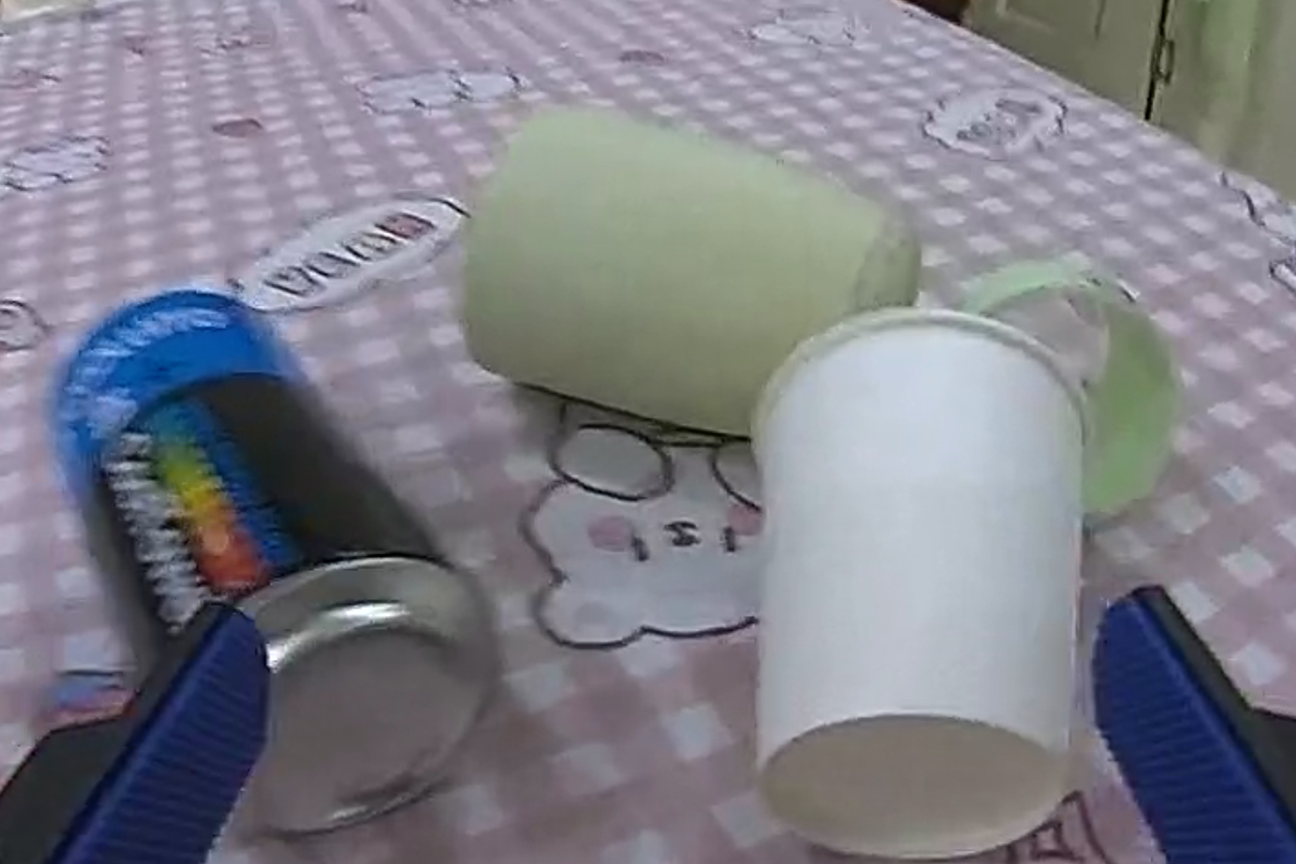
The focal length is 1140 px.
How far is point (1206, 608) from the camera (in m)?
0.243
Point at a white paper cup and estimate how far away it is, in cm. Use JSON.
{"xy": [926, 435], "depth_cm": 20.0}
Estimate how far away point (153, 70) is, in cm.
59.0
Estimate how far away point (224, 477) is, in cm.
18.3
